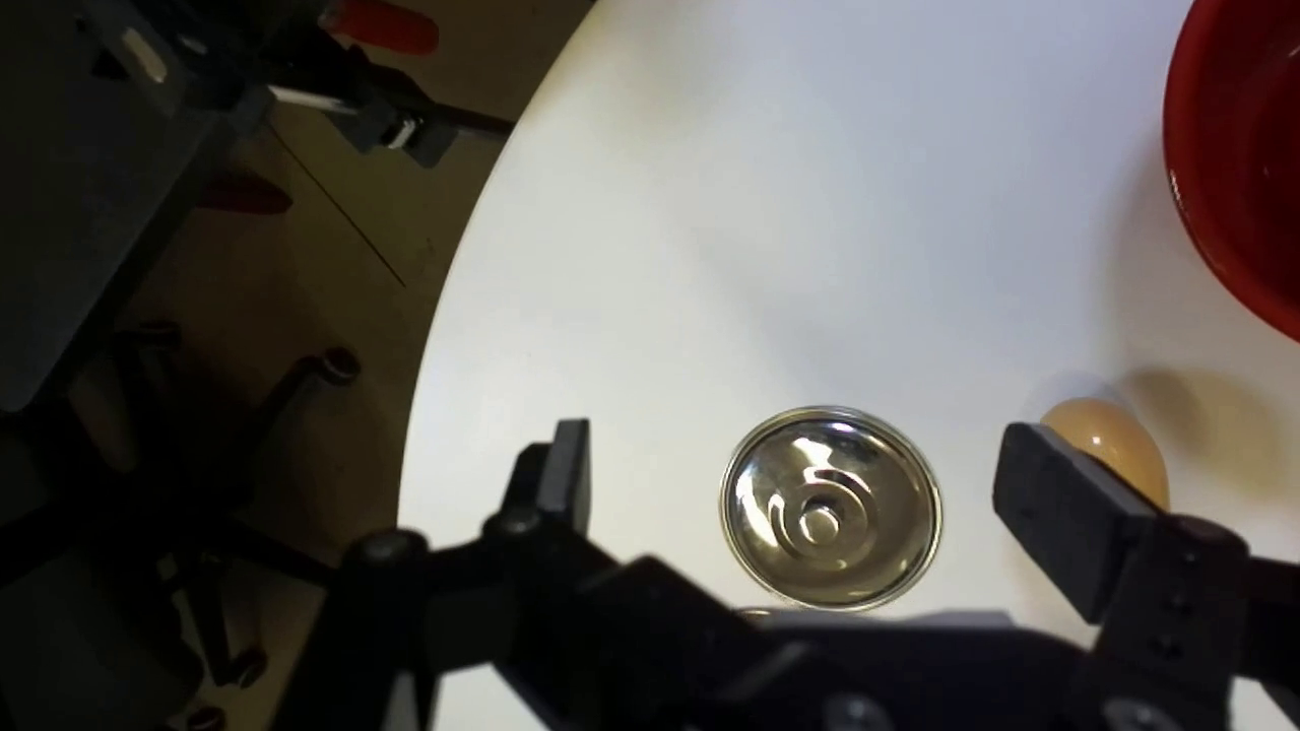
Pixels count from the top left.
Question: Tap the egg @ (1094, 424) on its side nearest the lid. Does it scoot right or left as the camera sees it?
[A] left
[B] right
Answer: [B] right

Question: Reading the scene right to left like a line of text, which comes first, the egg @ (1094, 424) or the lid?
[A] the egg
[B] the lid
Answer: [A] the egg

